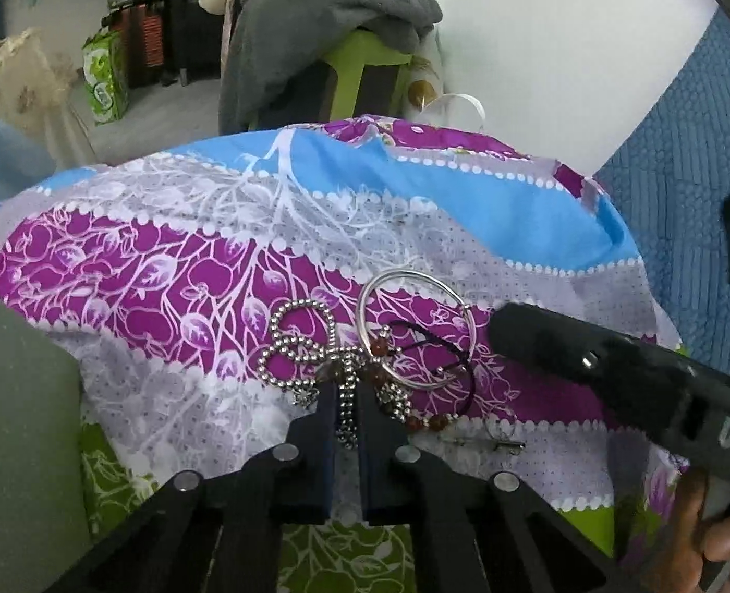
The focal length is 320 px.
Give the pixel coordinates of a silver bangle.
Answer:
[417,276]

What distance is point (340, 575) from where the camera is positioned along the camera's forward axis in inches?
3.34

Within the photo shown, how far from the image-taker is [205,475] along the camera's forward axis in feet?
0.289

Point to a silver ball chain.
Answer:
[296,352]

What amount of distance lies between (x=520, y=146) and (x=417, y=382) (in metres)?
0.502

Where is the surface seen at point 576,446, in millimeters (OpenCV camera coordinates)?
(114, 77, 129)

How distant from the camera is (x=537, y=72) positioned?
369 mm

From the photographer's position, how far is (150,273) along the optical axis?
0.123 m

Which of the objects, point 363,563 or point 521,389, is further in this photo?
point 521,389

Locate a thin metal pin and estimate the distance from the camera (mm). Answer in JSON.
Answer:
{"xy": [500, 443], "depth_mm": 134}

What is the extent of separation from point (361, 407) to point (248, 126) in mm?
698

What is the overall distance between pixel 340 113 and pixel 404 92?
7.85 inches

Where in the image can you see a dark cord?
(434, 338)

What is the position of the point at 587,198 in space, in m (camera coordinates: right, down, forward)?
(0.187, -0.083, 0.212)

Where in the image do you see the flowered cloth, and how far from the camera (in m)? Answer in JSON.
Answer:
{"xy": [192, 268], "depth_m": 0.129}

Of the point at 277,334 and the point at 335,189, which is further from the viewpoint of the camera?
the point at 335,189

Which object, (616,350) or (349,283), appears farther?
(349,283)

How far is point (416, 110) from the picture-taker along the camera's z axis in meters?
0.590

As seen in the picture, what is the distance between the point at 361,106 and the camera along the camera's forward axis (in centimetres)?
50.8

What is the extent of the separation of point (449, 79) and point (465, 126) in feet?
0.446

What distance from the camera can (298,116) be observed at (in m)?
0.558

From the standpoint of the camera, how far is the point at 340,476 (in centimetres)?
10.9
